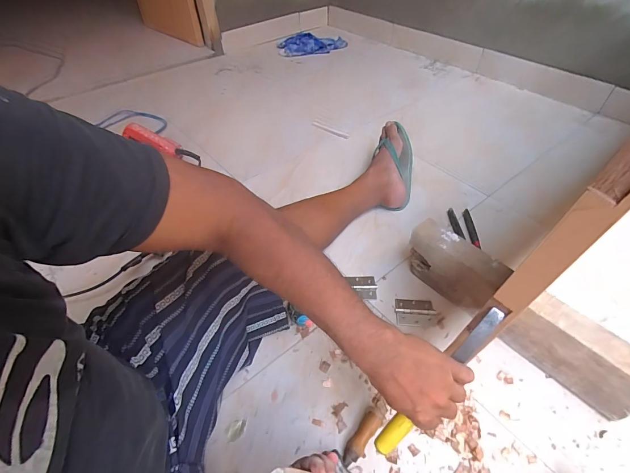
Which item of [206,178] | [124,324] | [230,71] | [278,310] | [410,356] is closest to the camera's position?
[206,178]

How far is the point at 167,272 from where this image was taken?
0.57m

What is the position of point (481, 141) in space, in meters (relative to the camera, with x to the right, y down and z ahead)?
(0.538, -0.307, 1.089)

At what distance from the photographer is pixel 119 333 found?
0.49 metres

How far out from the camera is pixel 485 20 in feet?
4.34

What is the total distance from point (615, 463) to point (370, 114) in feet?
3.57

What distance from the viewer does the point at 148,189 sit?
0.30 metres

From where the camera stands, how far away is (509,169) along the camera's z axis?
997 millimetres

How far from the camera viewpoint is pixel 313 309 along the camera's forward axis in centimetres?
38.9

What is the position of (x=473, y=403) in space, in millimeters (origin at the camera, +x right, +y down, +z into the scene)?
(266, 279, 565)

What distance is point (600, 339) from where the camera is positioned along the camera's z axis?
0.52m

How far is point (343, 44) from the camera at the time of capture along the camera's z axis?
67.25 inches

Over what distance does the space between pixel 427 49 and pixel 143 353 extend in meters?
1.67

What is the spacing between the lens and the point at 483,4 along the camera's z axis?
1292 mm

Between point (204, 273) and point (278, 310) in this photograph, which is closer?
point (204, 273)

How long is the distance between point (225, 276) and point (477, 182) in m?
0.75

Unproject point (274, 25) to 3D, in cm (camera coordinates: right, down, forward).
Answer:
(-21.7, -112.3, 179.9)

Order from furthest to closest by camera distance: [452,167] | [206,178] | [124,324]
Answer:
[452,167]
[124,324]
[206,178]

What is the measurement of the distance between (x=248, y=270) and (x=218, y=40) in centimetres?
180.0

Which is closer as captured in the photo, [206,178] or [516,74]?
[206,178]

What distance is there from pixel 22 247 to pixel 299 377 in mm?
474

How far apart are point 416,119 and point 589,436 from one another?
0.98 metres

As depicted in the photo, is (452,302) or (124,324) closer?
(124,324)
